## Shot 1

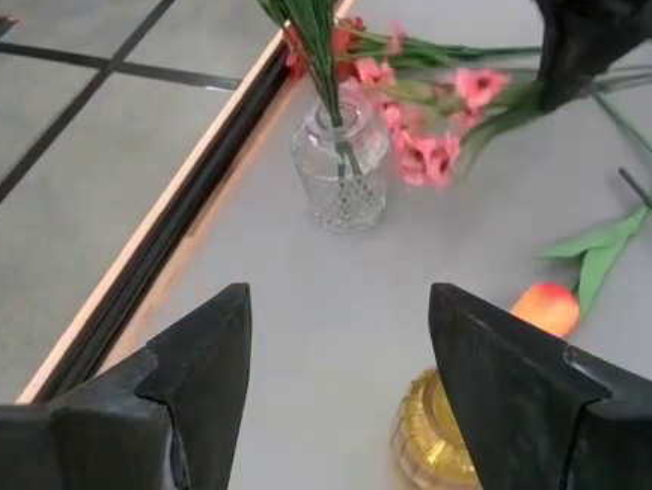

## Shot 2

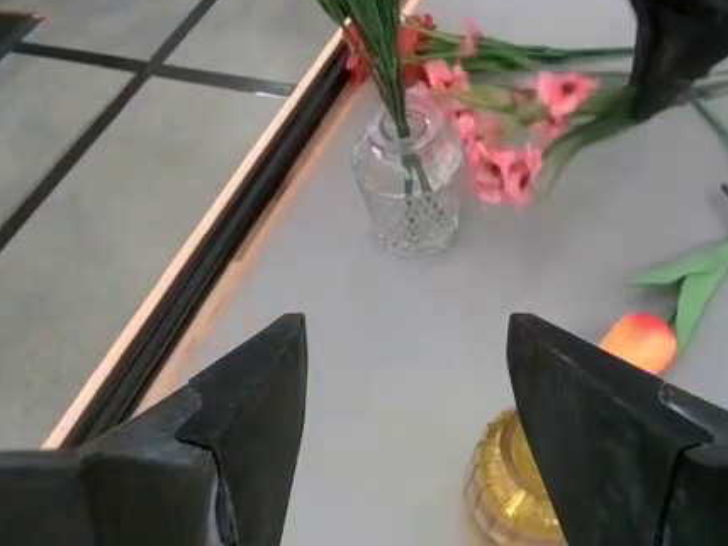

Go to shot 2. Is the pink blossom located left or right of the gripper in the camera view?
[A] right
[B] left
[A]
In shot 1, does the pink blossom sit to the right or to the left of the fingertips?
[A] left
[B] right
[B]
